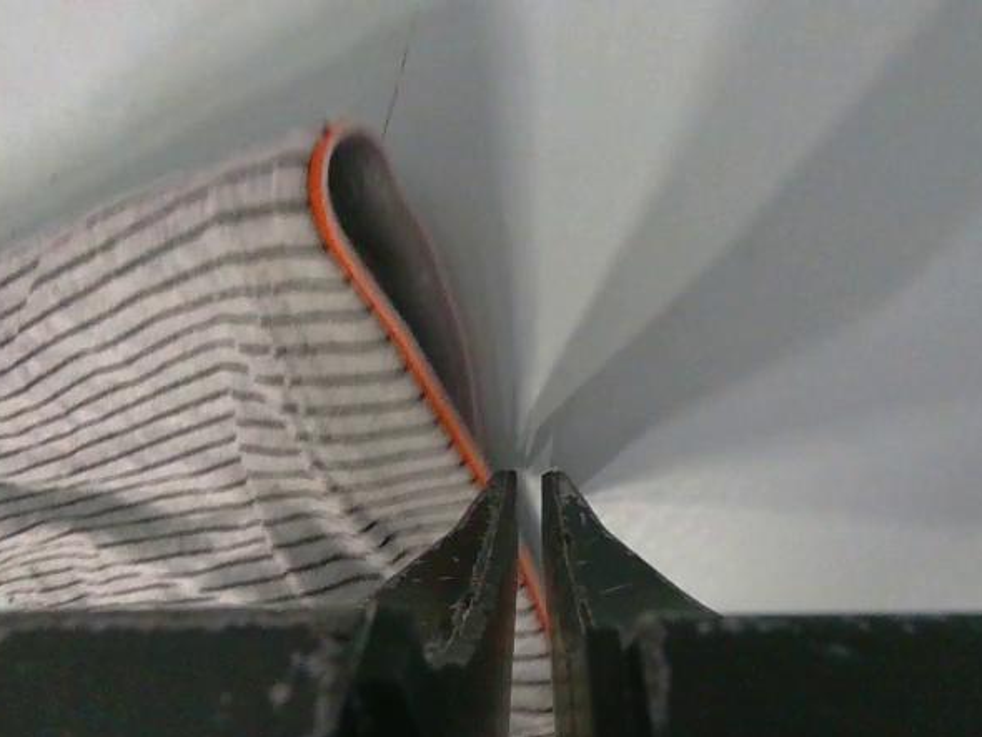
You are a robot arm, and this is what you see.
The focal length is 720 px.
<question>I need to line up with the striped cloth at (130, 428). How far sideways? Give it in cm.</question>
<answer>It's 10.2 centimeters to the left.</answer>
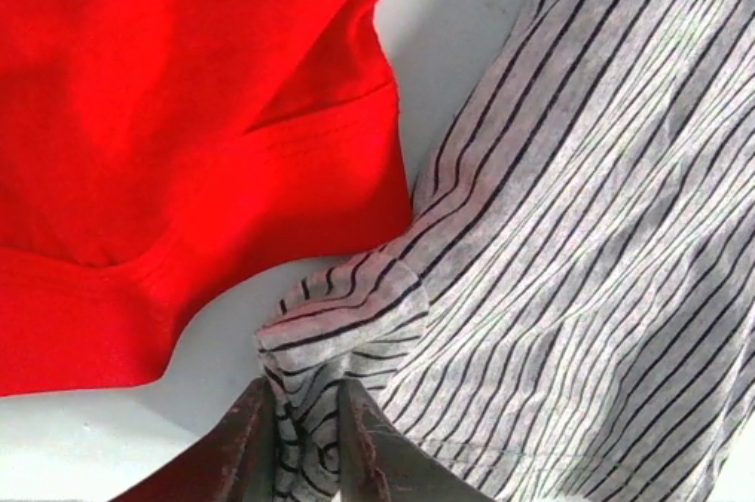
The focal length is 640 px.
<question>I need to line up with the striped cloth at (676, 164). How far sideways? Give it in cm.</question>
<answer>It's 10.6 centimeters to the right.</answer>
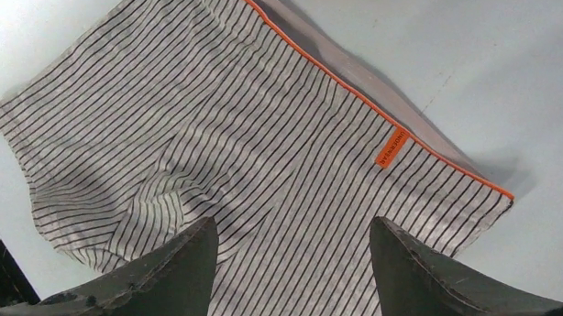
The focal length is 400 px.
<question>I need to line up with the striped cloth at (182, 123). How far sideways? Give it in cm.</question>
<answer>It's 8.7 centimeters to the left.</answer>
